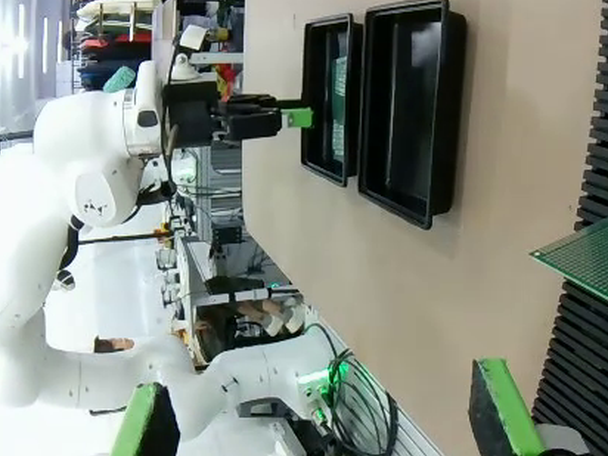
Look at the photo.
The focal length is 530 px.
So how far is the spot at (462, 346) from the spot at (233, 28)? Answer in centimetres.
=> Roughly 296.0 centimetres in a straight line.
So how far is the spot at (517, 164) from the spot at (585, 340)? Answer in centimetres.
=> Roughly 13.8 centimetres in a straight line.
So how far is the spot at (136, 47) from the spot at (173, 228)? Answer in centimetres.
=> Roughly 163.0 centimetres in a straight line.
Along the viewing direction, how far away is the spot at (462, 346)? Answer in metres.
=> The depth is 0.448 metres.
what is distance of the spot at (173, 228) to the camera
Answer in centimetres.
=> It's roughly 292.0 centimetres from the lens.
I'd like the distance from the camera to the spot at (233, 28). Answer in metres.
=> I'd say 3.048 metres.
